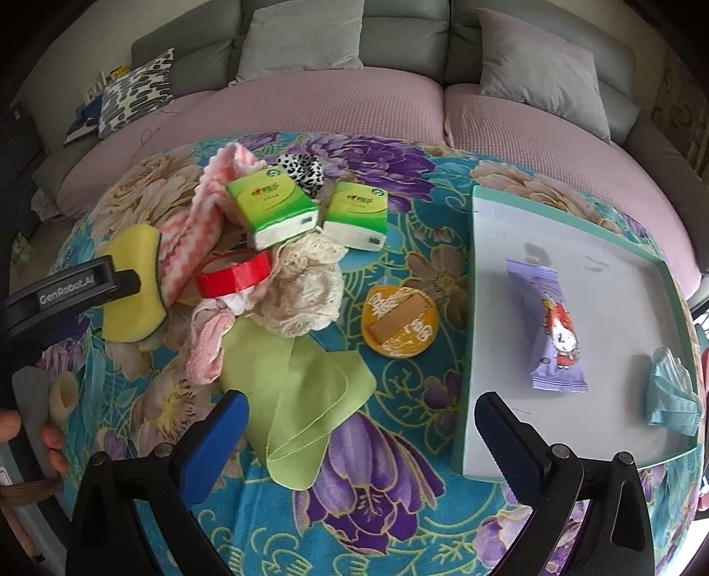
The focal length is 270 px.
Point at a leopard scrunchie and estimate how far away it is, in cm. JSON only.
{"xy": [304, 170], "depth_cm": 22.1}
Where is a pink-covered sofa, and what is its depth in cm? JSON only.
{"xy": [310, 106], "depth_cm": 37.7}
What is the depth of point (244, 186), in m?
0.168
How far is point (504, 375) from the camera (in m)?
0.162
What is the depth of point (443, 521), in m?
0.125
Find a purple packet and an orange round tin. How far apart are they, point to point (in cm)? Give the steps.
Purple packet: pixel (554, 328), depth ~ 14.2 cm
Orange round tin: pixel (401, 326), depth ~ 16.6 cm
Difference across the image ~ 9.9 cm
Depth difference = 16.6 - 14.2 = 2.4 cm
Total distance = sqrt(difference across the image**2 + depth difference**2) = sqrt(9.9**2 + 2.4**2) = 10.2 cm
